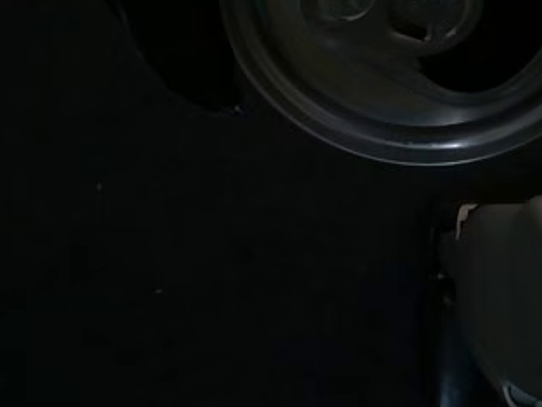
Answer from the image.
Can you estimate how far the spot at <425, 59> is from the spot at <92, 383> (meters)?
approx 0.537 meters

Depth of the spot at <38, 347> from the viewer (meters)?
Looks like 0.585 meters.

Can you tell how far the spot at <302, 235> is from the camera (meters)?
That's 0.586 meters.

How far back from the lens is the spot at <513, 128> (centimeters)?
It's roughly 9.2 centimeters from the lens.

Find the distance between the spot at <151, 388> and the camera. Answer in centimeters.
56.7 centimeters, roughly.

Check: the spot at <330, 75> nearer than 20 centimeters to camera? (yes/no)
yes

